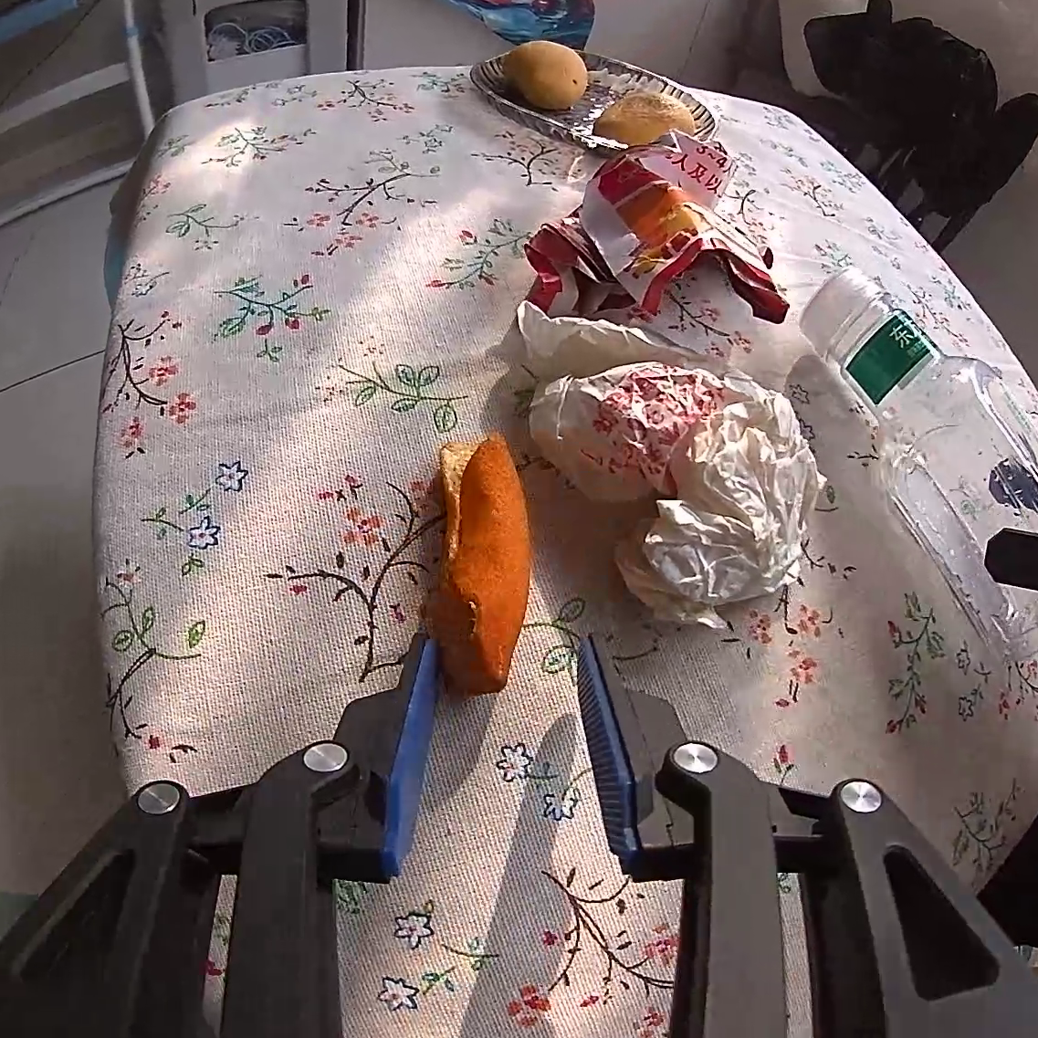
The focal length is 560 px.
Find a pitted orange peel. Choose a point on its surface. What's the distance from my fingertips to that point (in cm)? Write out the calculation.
Where the fingertips would meet: pixel (501, 656), depth ≈ 13.1 cm
Pitted orange peel: pixel (486, 557), depth ≈ 11.9 cm
Ahead = object depth - fingertip depth = 11.9 - 13.1 = -1.2 cm
Right of the fingertips ≈ -0.3 cm
Down from the fingertips ≈ -2.5 cm
Distance = sqrt(ahead^2 + right^2 + down^2) = sqrt((-1.2)^2 + (-0.3)^2 + (-2.5)^2) = 2.8 cm
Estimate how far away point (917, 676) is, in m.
0.15
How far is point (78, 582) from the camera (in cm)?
51.9
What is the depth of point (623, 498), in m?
0.14
